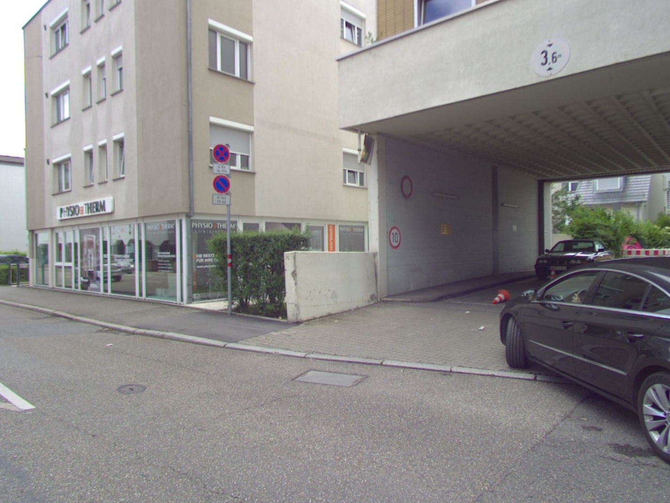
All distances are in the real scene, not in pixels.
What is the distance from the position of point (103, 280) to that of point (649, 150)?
60.2 ft

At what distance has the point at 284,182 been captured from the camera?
1552cm

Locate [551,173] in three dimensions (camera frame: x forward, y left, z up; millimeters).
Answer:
(18479, -8392, 2955)

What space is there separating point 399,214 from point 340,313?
10.6 feet

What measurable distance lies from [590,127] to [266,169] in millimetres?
8986

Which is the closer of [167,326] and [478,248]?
[167,326]

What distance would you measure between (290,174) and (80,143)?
26.9 ft

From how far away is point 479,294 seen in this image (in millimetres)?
12634

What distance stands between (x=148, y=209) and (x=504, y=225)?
40.2 ft

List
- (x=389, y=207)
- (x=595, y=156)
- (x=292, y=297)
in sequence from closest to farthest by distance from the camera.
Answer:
(x=292, y=297) → (x=389, y=207) → (x=595, y=156)

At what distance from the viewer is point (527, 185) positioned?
753 inches

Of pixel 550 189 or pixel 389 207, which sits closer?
pixel 389 207

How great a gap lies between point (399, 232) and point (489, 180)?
597 cm

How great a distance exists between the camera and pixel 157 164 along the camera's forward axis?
13.4 m

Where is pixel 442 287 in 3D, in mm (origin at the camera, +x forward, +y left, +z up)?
(13164, -2982, -967)

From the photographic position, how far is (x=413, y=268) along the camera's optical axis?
1235 centimetres

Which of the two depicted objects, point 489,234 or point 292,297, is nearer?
point 292,297

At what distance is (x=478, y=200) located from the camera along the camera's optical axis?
15514 mm

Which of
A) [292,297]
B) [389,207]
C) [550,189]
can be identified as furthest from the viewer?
[550,189]

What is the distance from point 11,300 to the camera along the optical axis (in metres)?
16.0

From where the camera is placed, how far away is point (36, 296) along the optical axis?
666 inches

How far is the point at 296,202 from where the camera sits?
1594 centimetres

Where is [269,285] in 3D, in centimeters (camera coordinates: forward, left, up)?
(970, 137, -69)
